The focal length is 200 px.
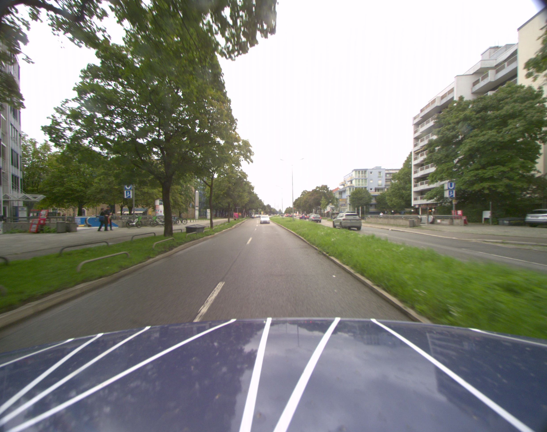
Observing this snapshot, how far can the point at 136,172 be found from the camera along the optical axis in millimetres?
11792

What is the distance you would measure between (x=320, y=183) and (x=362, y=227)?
203 feet

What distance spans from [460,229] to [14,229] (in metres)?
32.7

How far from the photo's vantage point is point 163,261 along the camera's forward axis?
7790mm

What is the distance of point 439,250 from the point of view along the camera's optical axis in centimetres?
837

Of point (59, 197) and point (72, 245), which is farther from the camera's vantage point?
point (59, 197)

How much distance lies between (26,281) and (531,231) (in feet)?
81.2

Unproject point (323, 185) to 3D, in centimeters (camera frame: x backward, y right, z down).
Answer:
(-7670, 1892, -1134)

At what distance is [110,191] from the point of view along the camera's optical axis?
1248 inches

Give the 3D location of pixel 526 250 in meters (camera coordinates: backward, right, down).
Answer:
(-8.51, 10.41, 1.42)

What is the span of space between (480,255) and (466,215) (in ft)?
55.3

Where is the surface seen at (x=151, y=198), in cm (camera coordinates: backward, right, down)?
(-3416, -2094, -300)

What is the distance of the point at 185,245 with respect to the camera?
10.5 m

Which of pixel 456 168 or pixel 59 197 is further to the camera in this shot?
pixel 59 197

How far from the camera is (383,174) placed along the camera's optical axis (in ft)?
223

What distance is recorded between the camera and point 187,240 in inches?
445

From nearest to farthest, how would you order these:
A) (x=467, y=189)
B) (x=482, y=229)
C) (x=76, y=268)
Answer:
(x=76, y=268) → (x=482, y=229) → (x=467, y=189)

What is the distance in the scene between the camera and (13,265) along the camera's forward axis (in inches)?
223

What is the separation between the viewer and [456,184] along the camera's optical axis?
853 inches

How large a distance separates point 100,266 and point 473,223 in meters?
29.0

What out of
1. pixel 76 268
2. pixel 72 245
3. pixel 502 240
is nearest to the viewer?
pixel 76 268

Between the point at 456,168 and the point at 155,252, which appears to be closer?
the point at 155,252

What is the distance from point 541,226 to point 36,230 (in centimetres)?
3645
